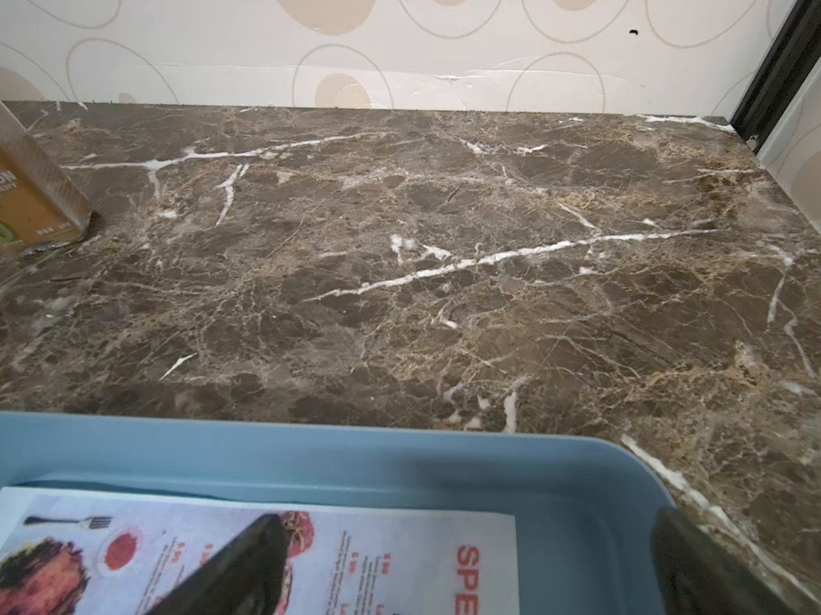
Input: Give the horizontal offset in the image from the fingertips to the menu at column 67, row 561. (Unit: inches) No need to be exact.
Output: left: 6
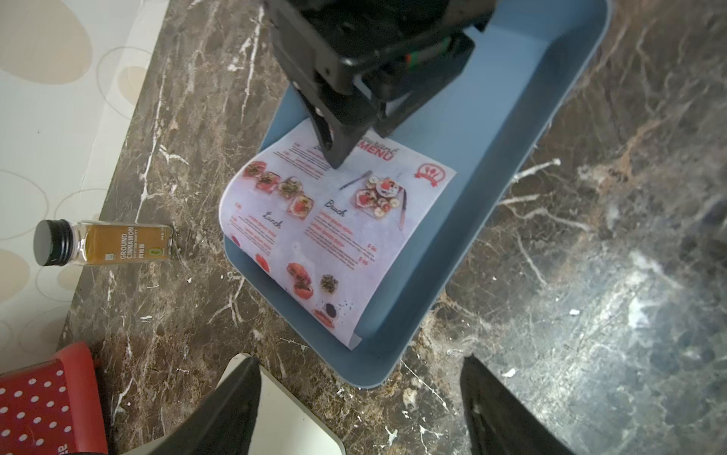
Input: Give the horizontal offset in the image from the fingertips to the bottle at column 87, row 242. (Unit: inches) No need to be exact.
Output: left: 11
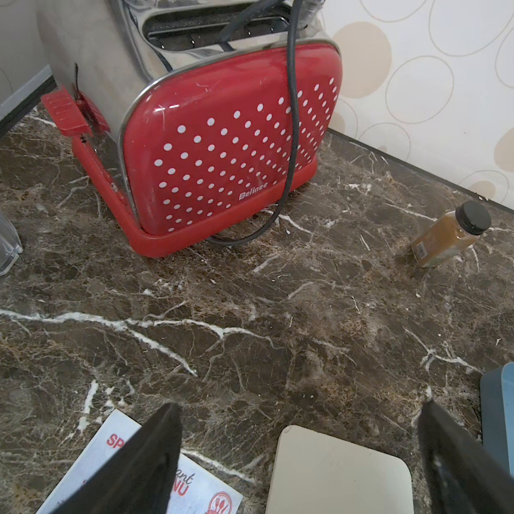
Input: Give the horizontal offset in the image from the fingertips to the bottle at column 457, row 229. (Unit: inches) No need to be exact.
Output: right: 8
